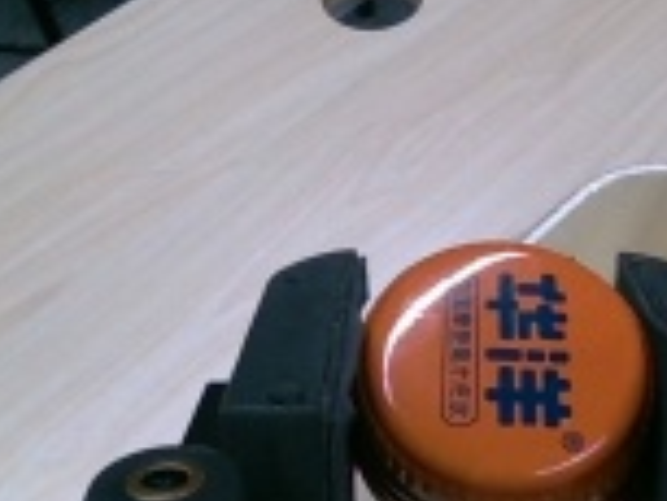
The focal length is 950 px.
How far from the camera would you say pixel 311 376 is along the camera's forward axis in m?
0.080

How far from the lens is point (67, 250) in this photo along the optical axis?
1.297ft

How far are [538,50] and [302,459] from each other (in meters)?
0.392

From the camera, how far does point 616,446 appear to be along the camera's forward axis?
0.082 meters

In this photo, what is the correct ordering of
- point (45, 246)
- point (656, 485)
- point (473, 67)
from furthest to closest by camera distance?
point (473, 67) > point (45, 246) > point (656, 485)

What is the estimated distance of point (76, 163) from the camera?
0.422 metres

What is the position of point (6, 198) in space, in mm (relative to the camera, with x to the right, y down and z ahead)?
(-137, -22, 414)

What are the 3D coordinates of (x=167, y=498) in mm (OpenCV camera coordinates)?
(-12, 18, 69)

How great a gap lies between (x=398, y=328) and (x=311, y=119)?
342 millimetres

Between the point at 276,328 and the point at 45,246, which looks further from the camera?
the point at 45,246

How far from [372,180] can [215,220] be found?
6.8 cm

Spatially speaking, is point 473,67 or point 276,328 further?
point 473,67

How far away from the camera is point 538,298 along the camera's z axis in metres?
0.092

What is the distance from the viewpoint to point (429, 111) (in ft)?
1.390

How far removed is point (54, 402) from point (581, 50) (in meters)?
0.277

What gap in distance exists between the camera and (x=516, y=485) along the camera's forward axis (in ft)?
0.263

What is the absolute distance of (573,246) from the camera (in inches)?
8.45

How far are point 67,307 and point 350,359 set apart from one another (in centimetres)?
31.0

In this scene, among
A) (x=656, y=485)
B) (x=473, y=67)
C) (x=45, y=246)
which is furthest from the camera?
(x=473, y=67)

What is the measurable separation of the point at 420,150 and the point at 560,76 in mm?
77

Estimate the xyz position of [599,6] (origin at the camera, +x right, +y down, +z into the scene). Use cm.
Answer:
(13.0, -11.8, 45.4)

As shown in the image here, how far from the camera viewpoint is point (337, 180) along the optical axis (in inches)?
15.94
